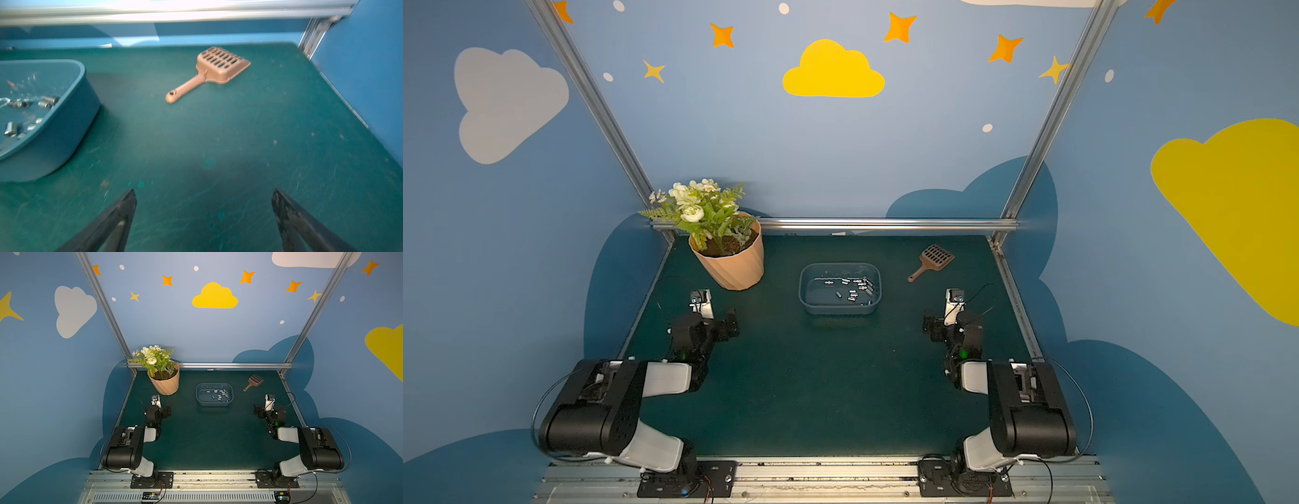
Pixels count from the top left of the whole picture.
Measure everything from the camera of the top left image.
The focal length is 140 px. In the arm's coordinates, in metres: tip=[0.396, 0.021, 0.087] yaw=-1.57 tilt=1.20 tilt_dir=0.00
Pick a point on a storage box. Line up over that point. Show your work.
Storage box: pixel (65, 135)
Going straight down, the gripper lands at: (206, 224)
Error right in the picture ≈ -0.180 m
Error up in the picture ≈ 0.083 m
Picture right, in the arm's axes = (cos(yaw), sin(yaw)) = (cos(-1.57), sin(-1.57)) = (0.001, -1.000)
Picture up, in the arm's axes = (-sin(yaw), cos(yaw)) = (1.000, 0.001)
Move = error right · picture right + error up · picture up = -0.180 · (0.001, -1.000) + 0.083 · (1.000, 0.001) = (0.083, 0.180) m
Target = tip + move = (0.396, 0.021) + (0.083, 0.180) = (0.479, 0.201) m
Distance to move = √(0.083² + 0.180²) = 0.198 m
Lined up already (within 0.02 m)? 0.198 ≥ 0.02, so no
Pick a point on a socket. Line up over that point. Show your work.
Socket: pixel (50, 99)
Going straight down, the gripper lands at: (206, 224)
Error right in the picture ≈ -0.287 m
Error up in the picture ≈ 0.178 m
Picture right, in the arm's axes = (cos(yaw), sin(yaw)) = (cos(-1.57), sin(-1.57)) = (0.001, -1.000)
Picture up, in the arm's axes = (-sin(yaw), cos(yaw)) = (1.000, 0.001)
Move = error right · picture right + error up · picture up = -0.287 · (0.001, -1.000) + 0.178 · (1.000, 0.001) = (0.178, 0.287) m
Target = tip + move = (0.396, 0.021) + (0.178, 0.287) = (0.574, 0.308) m
Distance to move = √(0.178² + 0.287²) = 0.338 m
Lined up already (within 0.02 m)? 0.338 ≥ 0.02, so no
